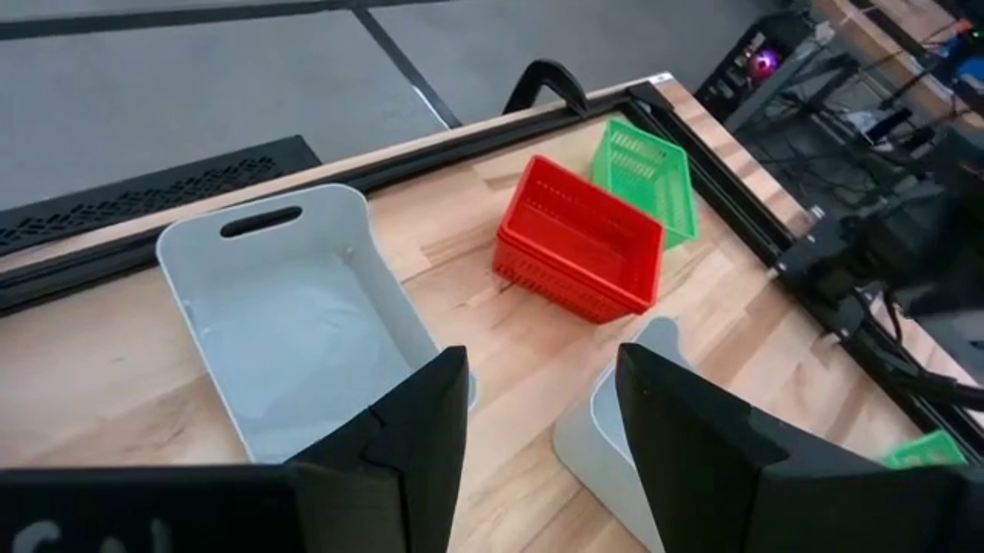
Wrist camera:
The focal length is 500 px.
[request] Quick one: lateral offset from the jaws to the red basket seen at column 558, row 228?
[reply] right by 5.5 cm
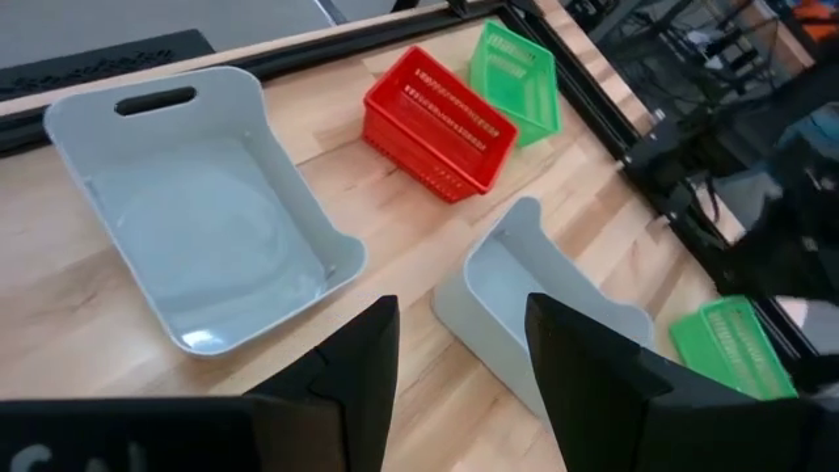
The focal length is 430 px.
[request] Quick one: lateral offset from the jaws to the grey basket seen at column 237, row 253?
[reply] left by 16.5 cm
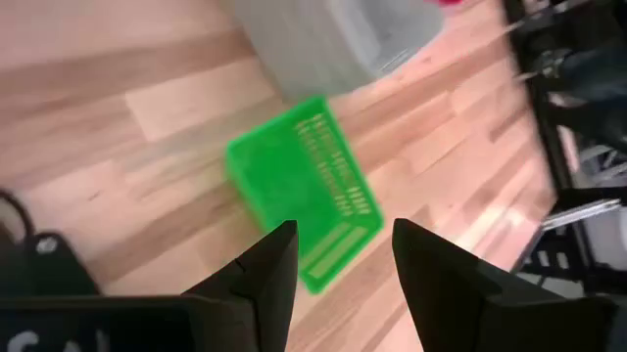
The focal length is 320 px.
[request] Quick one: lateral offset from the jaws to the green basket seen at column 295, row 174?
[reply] left by 3.4 cm
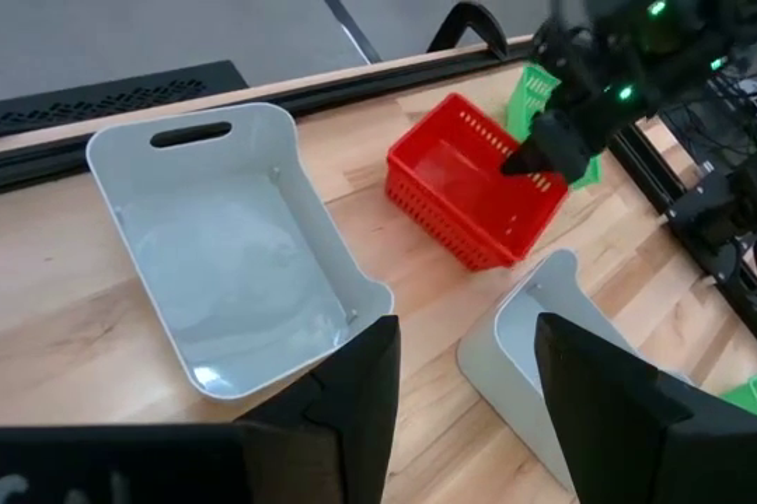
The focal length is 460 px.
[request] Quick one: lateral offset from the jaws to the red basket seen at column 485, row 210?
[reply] right by 5.4 cm
